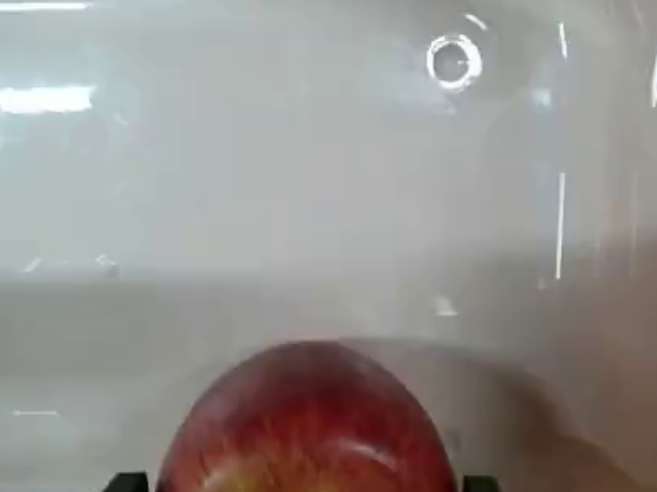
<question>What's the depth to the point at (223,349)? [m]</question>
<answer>0.193m</answer>
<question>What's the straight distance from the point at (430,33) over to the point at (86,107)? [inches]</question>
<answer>4.0in</answer>
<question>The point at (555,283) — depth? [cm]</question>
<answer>18.9cm</answer>
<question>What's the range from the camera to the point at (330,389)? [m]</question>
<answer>0.141m</answer>
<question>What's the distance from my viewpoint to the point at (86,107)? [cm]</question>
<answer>18.8cm</answer>
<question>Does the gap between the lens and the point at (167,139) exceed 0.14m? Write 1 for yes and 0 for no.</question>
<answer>1</answer>
